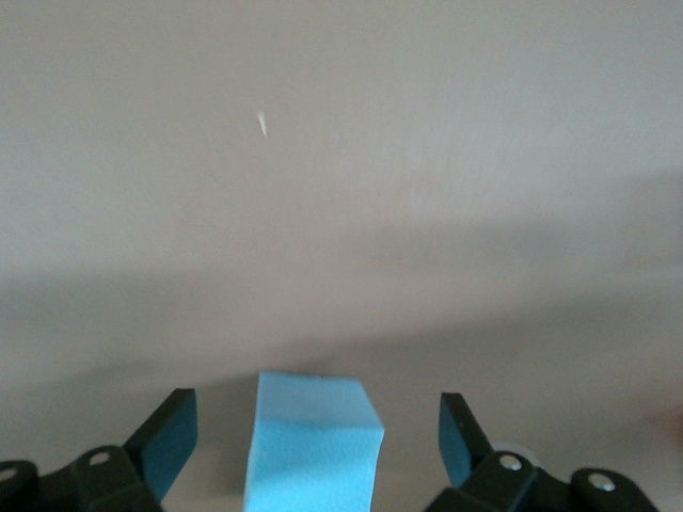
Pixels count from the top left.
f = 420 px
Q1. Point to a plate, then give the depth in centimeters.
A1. I can't answer that: there isn't a plate in the photo.

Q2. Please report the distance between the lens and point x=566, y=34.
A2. Roughly 25.1 centimeters from the viewpoint.

